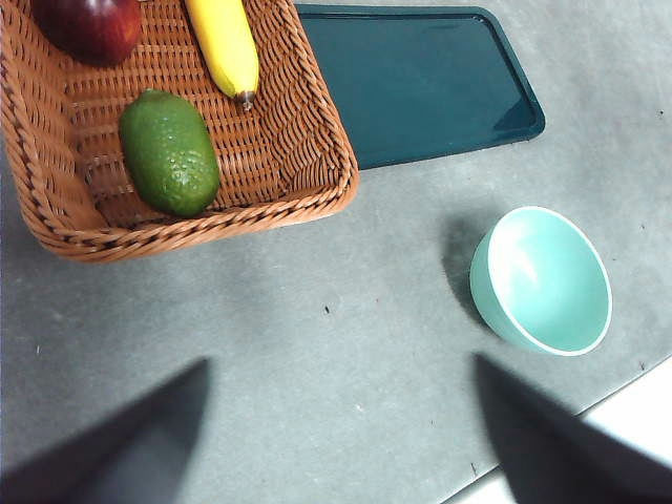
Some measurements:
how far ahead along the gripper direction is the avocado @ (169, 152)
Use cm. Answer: approximately 17.4 centimeters
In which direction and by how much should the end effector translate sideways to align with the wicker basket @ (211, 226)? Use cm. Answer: 7.7 centimeters to the left
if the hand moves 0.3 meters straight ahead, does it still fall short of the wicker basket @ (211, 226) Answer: no
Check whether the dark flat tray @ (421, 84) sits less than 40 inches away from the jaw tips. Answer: yes
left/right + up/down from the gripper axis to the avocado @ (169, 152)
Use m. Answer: 0.102 meters to the left and 0.028 meters up
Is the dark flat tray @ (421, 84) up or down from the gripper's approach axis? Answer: up
